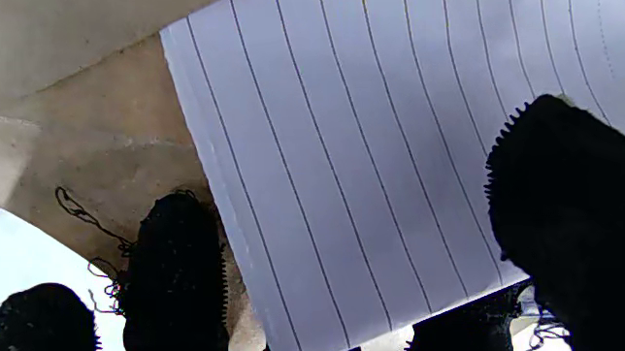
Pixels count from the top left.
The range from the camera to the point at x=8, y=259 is forty-five centimetres.
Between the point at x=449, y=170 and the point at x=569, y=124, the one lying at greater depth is the point at x=449, y=170.
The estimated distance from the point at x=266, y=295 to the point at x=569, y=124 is six centimetres.
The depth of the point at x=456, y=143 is eleven centimetres.
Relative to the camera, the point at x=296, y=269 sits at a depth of ten centimetres.
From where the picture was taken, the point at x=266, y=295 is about ten centimetres away.
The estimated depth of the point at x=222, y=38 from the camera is ten centimetres.
